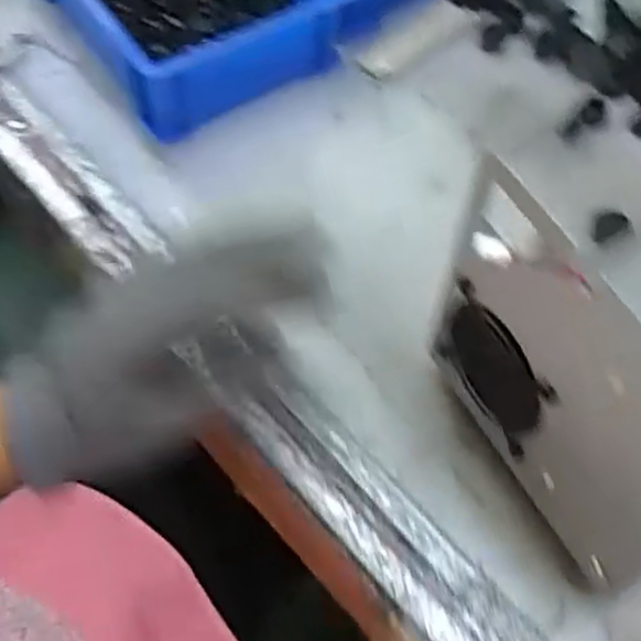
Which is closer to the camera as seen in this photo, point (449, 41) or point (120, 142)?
point (120, 142)

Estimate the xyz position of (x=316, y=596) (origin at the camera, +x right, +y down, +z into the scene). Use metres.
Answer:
(-0.001, 0.209, 0.657)

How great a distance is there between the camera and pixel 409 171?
0.536 metres

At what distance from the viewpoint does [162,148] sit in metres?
0.535

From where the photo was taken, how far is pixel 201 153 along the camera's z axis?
533 mm

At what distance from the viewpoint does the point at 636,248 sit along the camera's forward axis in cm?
49.0

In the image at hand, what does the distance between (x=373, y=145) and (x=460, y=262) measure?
0.188 metres

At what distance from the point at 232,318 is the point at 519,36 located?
1.163 feet

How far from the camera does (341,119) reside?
548 mm

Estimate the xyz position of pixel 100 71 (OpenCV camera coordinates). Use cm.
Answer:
(-13.8, -16.0, 55.3)

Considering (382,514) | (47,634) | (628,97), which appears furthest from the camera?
(628,97)

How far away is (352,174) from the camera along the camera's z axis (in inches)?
21.10

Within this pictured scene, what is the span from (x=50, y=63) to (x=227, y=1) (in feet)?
0.402

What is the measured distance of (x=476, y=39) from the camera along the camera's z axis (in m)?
0.602

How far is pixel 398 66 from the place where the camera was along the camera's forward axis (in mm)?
585

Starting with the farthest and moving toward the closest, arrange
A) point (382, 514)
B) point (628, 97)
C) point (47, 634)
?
point (628, 97)
point (47, 634)
point (382, 514)

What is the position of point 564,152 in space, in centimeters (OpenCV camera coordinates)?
(16.3, -11.2, 55.5)

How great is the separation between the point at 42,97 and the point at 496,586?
40.4cm

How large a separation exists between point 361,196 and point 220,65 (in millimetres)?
115

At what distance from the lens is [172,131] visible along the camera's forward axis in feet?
1.731

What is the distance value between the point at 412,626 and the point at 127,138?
33.3cm
